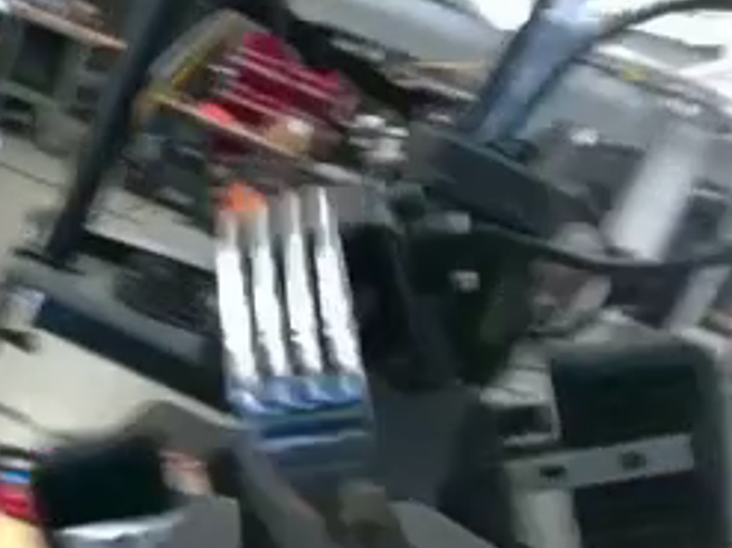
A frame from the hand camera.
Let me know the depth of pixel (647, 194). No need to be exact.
about 494 cm
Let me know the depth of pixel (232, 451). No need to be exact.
about 24 cm
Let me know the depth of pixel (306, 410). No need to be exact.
about 24 cm
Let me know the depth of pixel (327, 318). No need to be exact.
about 25 cm
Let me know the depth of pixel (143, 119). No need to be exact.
about 108 cm
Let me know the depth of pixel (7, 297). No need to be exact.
about 106 cm
